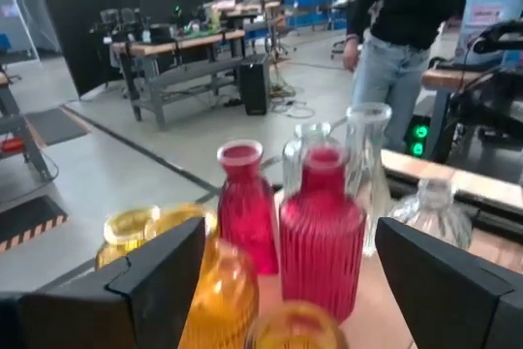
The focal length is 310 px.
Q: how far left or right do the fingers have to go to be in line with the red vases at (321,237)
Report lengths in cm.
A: Probably 2.3cm to the right.
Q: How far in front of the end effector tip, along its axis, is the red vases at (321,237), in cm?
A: Estimated 7.0cm.
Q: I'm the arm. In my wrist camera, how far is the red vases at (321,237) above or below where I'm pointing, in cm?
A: Shift 4.4cm down to line up.
